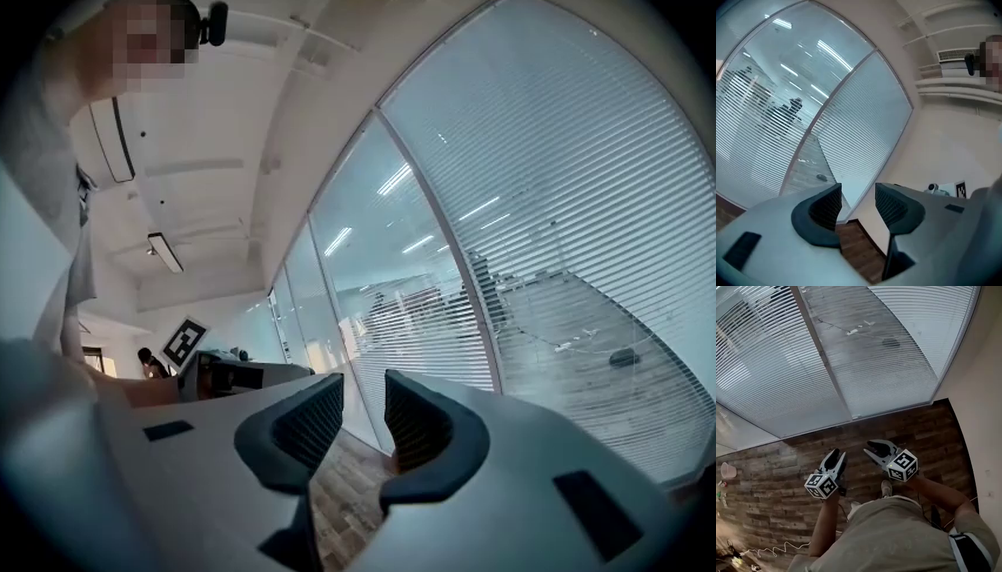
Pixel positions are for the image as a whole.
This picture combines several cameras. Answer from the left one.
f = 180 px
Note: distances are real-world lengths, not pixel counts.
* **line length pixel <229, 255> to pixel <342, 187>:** 13.0 feet
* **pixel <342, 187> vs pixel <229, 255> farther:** Pixel <229, 255>
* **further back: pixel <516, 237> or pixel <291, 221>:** Pixel <291, 221>
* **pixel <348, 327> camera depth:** 4.7 feet
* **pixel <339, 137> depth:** 3.6 feet
